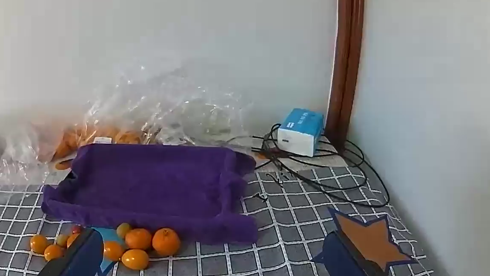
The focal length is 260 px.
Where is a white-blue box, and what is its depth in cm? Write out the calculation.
Location: (299, 132)
Edge pixels: (281, 125), (319, 137)
Span in the image = sqrt((319 - 281)^2 + (137 - 125)^2) = 40 px
Physical span: about 9.2 cm
Distance from the camera = focal length * physical span / span in the image = 260 * 9.2 / 40 = 59.8 cm
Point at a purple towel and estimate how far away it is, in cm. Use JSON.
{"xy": [187, 190], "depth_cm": 49.4}
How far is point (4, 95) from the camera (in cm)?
61.0
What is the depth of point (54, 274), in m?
0.071
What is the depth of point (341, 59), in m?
0.610
